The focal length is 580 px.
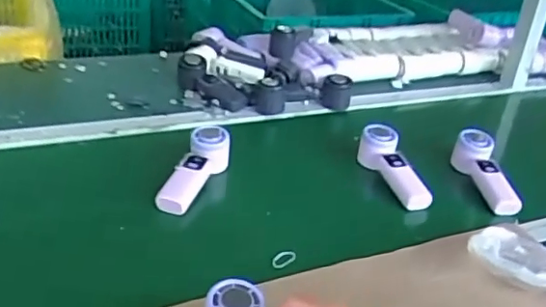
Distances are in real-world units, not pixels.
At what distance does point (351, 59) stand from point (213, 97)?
0.317 metres

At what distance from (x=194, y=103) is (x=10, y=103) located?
0.308m

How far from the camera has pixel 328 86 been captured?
1104mm

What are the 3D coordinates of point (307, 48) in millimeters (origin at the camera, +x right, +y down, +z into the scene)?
(75, -230, 1271)

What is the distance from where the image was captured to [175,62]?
121.7cm

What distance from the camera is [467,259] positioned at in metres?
0.714

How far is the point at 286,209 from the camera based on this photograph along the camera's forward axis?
849 mm

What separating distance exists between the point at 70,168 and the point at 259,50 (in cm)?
50.3

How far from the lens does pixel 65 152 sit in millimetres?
897

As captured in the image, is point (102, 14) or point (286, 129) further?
point (102, 14)

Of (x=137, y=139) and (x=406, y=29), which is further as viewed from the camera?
(x=406, y=29)

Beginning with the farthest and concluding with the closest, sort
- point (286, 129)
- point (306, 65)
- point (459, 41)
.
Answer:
point (459, 41) → point (306, 65) → point (286, 129)

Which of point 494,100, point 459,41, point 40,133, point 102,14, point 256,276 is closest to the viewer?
point 256,276

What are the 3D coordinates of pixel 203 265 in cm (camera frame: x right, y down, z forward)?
(-9.7, 15.6, 80.2)

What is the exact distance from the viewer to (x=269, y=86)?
3.407 ft

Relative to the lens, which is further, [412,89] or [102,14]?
[102,14]

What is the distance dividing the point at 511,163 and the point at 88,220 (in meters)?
1.100

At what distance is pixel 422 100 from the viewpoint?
1.239 metres

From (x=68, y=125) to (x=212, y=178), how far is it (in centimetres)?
26.3

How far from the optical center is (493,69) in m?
1.395

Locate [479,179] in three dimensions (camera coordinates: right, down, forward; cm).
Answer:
(32.1, 4.0, 89.6)

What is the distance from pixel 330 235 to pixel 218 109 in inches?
13.32

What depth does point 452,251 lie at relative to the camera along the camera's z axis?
0.728 meters
